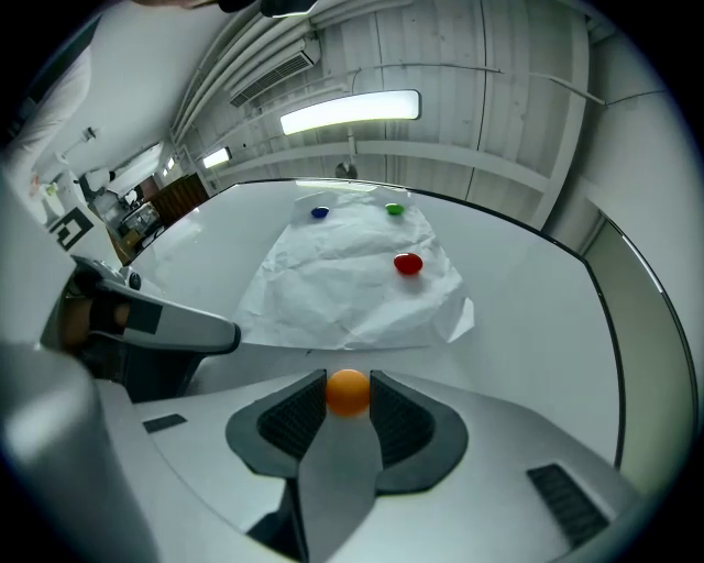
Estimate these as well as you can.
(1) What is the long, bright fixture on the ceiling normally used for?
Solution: Lighting the room
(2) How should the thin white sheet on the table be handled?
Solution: Lift it gently so it doesn't tear
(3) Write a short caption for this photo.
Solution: A robot gripper holds a small orange ball-like object near a white table with a crumpled sheet and small coloured objects on it.
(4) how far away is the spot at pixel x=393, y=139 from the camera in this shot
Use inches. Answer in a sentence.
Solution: It's 43.8 in away.
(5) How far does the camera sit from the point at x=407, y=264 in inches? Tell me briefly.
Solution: Around 6.5 in.
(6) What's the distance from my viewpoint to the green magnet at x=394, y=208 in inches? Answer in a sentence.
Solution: The depth is 9.7 in.
